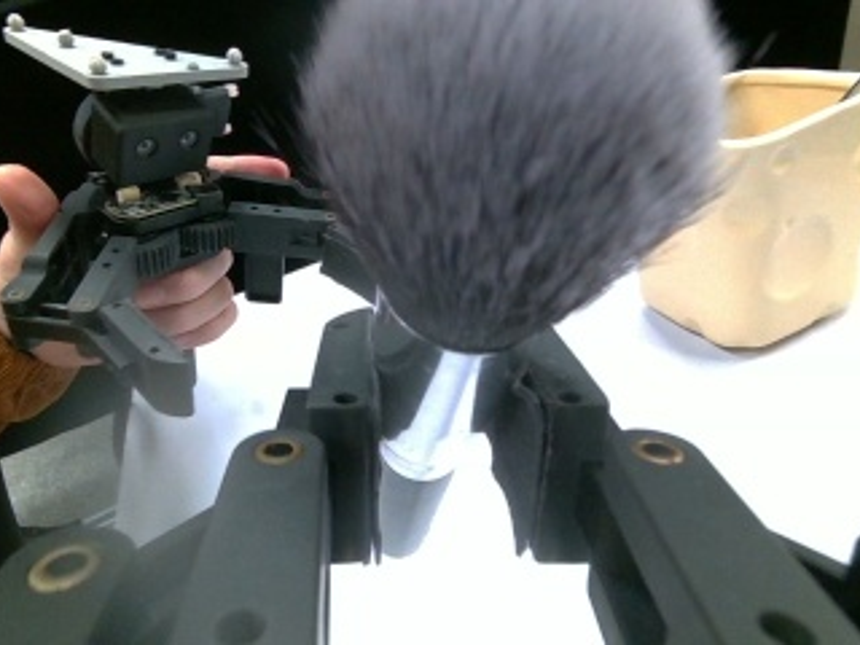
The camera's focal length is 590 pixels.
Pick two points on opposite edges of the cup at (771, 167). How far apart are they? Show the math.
True size ≈ 13.3 cm
Edge pixels: (736, 347), (791, 70)
Size in the image = sqrt((791 - 736)^2 + (347 - 70)^2) = 282 px
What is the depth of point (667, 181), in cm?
5.7
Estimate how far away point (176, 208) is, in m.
0.235
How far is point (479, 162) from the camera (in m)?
0.055
